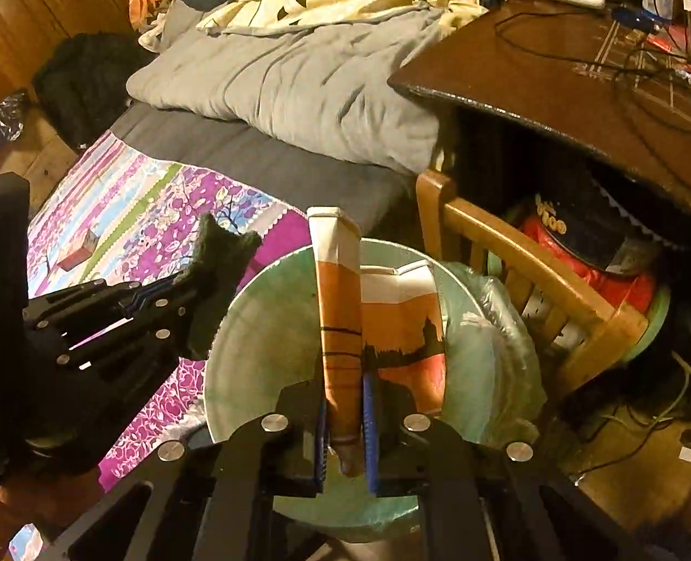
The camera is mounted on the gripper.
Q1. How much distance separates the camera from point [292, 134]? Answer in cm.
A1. That's 48.0cm.

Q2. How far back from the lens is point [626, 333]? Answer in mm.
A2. The camera is 186mm from point [626, 333].

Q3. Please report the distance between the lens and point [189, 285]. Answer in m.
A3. Roughly 0.180m.

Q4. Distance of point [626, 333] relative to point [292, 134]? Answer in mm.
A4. Best guess: 493mm.

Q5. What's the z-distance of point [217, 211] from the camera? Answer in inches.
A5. Depth: 18.9in.

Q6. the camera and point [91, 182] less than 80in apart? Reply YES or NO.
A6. YES

